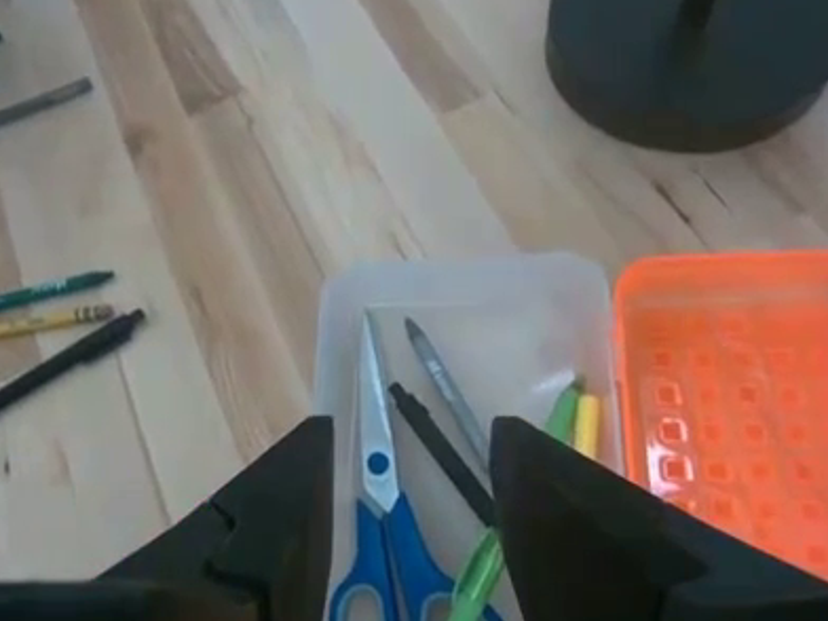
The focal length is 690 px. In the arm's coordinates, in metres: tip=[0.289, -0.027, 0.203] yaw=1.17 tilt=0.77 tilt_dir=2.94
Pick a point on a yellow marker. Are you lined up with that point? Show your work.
Yellow marker: at (85, 313)
Spot straight below the gripper: (461, 551)
Error right in the picture ≈ -0.202 m
Error up in the picture ≈ 0.131 m
Picture right, in the arm's axes = (cos(yaw), sin(yaw)) = (cos(1.17), sin(1.17)) = (0.390, 0.921)
Picture up, in the arm's axes = (-sin(yaw), cos(yaw)) = (-0.921, 0.390)
Move = error right × picture right + error up × picture up = -0.202 × (0.390, 0.921) + 0.131 × (-0.921, 0.390) = (-0.199, -0.135) m
Goal = tip + move = (0.289, -0.027) + (-0.199, -0.135) = (0.090, -0.162) m
Distance to move = √((-0.199)² + (-0.135)²) = 0.240 m
Lined up (within 0.02 m)? 0.240 ≥ 0.02, so no
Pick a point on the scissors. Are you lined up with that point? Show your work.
Scissors: at (396, 573)
Spot straight below the gripper: (461, 551)
Error right in the picture ≈ -0.029 m
Error up in the picture ≈ -0.009 m
Picture right, in the arm's axes = (cos(yaw), sin(yaw)) = (cos(1.17), sin(1.17)) = (0.390, 0.921)
Picture up, in the arm's axes = (-sin(yaw), cos(yaw)) = (-0.921, 0.390)
Move = error right × picture right + error up × picture up = -0.029 × (0.390, 0.921) + (-0.009) × (-0.921, 0.390) = (-0.003, -0.030) m
Goal = tip + move = (0.289, -0.027) + (-0.003, -0.030) = (0.286, -0.057) m
Distance to move = √((-0.003)² + (-0.030)²) = 0.030 m
Lined up (within 0.02 m)? 0.030 ≥ 0.02, so no
